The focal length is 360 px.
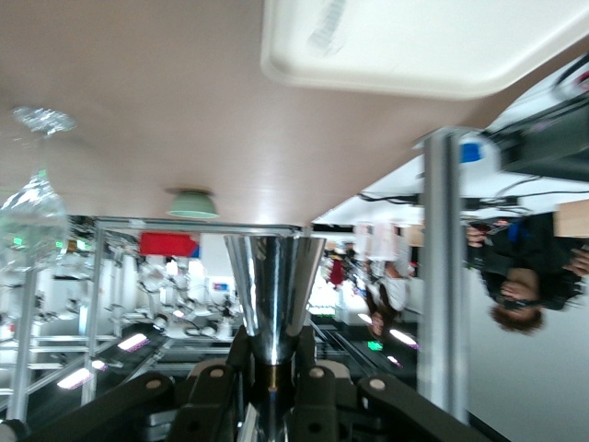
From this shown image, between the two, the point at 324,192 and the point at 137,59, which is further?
the point at 324,192

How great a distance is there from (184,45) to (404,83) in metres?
0.201

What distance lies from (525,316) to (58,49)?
198.4cm

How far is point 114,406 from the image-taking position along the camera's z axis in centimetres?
9.9

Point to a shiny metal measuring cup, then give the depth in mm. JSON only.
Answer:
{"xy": [274, 293], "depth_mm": 128}

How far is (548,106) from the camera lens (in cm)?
38.5

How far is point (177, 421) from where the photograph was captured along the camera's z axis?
0.088 m

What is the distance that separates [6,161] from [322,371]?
2.688 feet

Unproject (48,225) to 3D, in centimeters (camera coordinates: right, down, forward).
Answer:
(-30.9, 0.0, 43.9)

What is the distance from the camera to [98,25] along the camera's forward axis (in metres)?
0.273

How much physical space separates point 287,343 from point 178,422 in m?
0.051

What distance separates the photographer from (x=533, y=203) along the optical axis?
3.141 ft

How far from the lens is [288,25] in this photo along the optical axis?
0.864 feet

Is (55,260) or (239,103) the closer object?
(239,103)

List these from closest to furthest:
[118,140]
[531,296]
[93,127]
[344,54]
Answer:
[344,54], [93,127], [118,140], [531,296]

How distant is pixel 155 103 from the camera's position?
413 mm

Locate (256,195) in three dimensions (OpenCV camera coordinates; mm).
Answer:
(-112, -80, 979)

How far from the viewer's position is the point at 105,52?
0.309 meters
